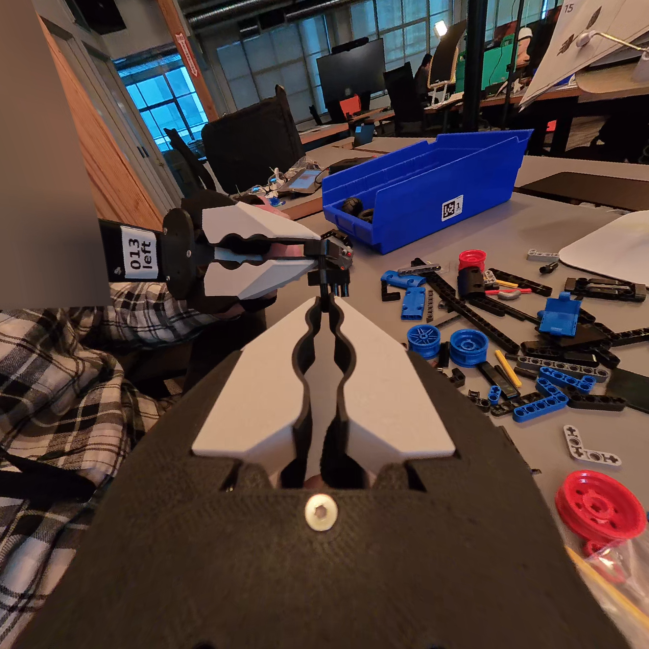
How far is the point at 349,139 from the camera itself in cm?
158.9

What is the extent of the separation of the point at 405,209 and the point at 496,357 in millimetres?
263

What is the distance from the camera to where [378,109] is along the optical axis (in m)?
4.303

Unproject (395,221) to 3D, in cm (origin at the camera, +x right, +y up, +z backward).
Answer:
(10.9, 15.8, -41.6)

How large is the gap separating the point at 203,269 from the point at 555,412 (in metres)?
0.285

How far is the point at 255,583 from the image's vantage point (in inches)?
1.63

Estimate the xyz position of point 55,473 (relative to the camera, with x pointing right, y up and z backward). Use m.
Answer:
(-0.167, -0.092, -0.169)

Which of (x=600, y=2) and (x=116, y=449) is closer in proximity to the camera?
(x=116, y=449)

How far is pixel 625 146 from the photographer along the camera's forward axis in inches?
63.43

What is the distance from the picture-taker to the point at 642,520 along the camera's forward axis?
0.432 feet

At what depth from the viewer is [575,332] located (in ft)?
0.765

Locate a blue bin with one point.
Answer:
(439, 189)

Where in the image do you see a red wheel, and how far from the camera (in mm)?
(597, 509), 147 mm

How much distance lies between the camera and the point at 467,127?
93.5 centimetres

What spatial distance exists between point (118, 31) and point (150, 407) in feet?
21.551

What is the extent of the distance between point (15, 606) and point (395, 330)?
1.074 feet

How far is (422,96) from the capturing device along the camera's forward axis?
275.5 cm

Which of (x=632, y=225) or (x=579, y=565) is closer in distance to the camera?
(x=579, y=565)

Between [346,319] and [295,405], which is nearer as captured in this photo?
[295,405]

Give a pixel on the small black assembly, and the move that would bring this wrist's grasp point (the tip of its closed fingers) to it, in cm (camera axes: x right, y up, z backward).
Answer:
(332, 256), offset (0.4, 2.4, -0.4)
